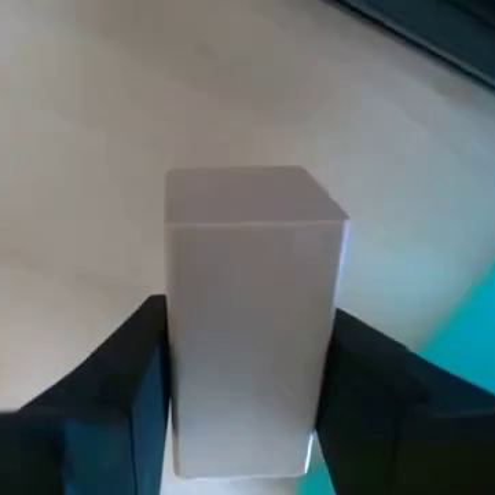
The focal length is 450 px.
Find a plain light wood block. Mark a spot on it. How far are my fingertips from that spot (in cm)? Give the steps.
Where the fingertips would meet: at (229, 323), depth ≈ 10.9 cm
Plain light wood block: at (250, 275), depth ≈ 7.3 cm
Forward = object depth - fingertip depth = 7.3 - 10.9 = -3.6 cm
Right of the fingertips ≈ 0.0 cm
Down from the fingertips ≈ -1.4 cm
Straight-line distance = √(forward² + right² + down²) = √((-3.6)² + 0.0² + (-1.4)²) = 3.9 cm
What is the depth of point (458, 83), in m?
0.12
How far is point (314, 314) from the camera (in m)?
0.08
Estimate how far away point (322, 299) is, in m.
0.07
